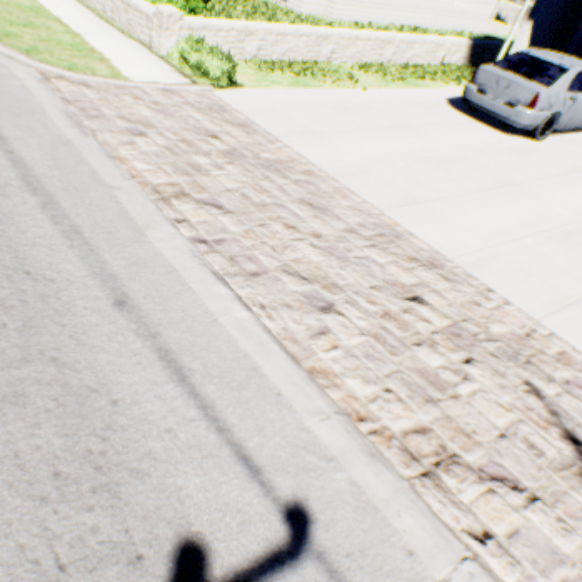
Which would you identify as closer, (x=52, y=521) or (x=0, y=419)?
(x=52, y=521)

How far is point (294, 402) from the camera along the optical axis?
4.47 meters

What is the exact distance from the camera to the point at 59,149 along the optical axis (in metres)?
6.79

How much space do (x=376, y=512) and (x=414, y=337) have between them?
2.11m

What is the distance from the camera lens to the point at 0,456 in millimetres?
3316

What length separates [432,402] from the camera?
4.94m

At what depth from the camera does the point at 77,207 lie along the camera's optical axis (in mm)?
5821

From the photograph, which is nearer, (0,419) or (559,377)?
(0,419)

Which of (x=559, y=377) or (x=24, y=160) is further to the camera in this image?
(x=24, y=160)

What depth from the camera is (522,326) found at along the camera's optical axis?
646cm

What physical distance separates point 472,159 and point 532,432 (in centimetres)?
713

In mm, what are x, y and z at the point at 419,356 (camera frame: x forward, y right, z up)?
(5386, 1193, -624)

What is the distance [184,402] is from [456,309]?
350 cm

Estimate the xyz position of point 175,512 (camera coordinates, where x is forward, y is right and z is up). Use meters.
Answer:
(3.41, -0.76, -1.44)

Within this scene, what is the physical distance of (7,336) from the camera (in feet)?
13.5

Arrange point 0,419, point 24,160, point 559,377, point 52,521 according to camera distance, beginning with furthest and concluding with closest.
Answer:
1. point 24,160
2. point 559,377
3. point 0,419
4. point 52,521

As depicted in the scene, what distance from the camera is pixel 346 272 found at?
621 centimetres

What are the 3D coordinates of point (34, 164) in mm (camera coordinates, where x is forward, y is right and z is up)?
(6310, -3249, 1598)

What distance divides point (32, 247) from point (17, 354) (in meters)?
1.48

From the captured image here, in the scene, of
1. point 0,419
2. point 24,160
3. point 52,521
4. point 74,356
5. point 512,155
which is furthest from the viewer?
point 512,155

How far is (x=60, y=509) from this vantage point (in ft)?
10.4

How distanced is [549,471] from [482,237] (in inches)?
162

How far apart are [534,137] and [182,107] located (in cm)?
824
